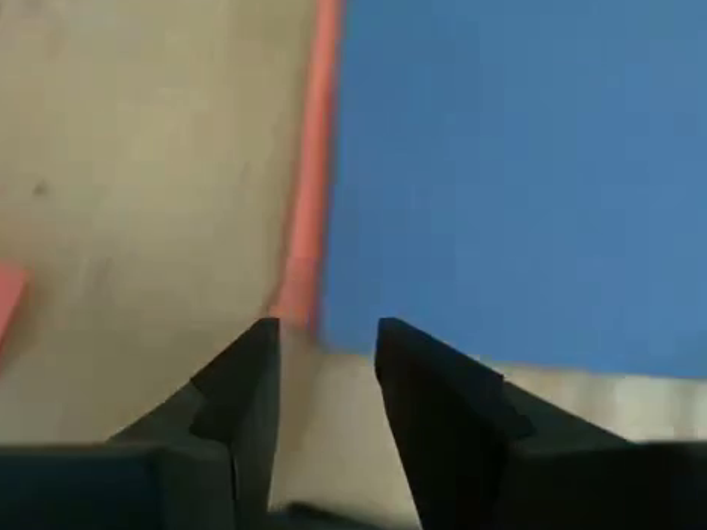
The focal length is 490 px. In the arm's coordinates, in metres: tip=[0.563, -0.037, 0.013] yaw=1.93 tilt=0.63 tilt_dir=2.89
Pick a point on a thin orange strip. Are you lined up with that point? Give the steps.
Thin orange strip: at (309, 188)
Going straight down, the gripper lands at: (294, 347)
Offset right in the picture ~ 0.003 m
Offset up in the picture ~ 0.042 m
Picture right, in the arm's axes = (cos(yaw), sin(yaw)) = (cos(1.93), sin(1.93)) = (-0.352, 0.936)
Picture up, in the arm's axes = (-sin(yaw), cos(yaw)) = (-0.936, -0.352)
Move = offset right * picture right + offset up * picture up = 0.003 * (-0.352, 0.936) + 0.042 * (-0.936, -0.352) = (-0.040, -0.012) m
Target = tip + move = (0.563, -0.037) + (-0.040, -0.012) = (0.523, -0.049) m
Distance to move = sqrt((-0.040)**2 + (-0.012)**2) = 0.042 m
Lined up (within 0.02 m)? 0.042 >= 0.02, so no
